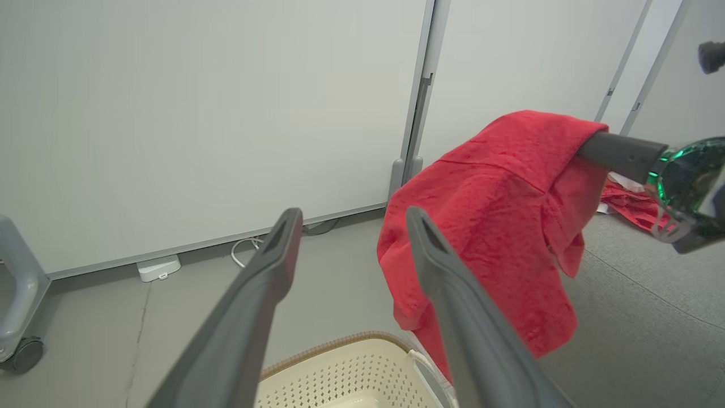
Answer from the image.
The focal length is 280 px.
Question: Looking at this photo, would you say the spot at pixel (361, 230) is nearer to the camera than the spot at pixel (271, 131)?
A: Yes B: No
Answer: B

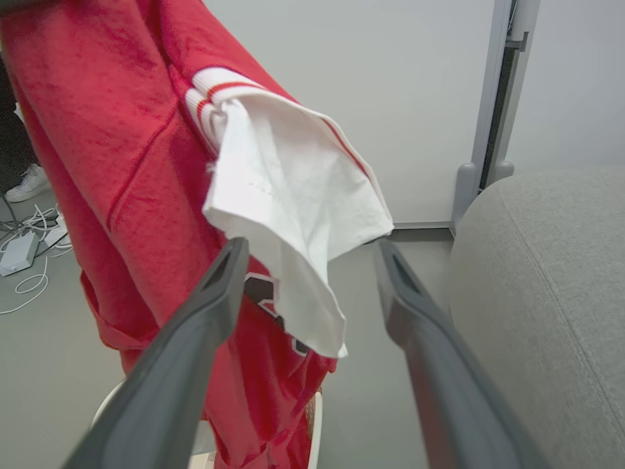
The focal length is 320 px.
Question: Looking at this photo, would you say the spot at pixel (232, 113) is nearer to the camera than the spot at pixel (573, 357)?
A: Yes B: No
Answer: A

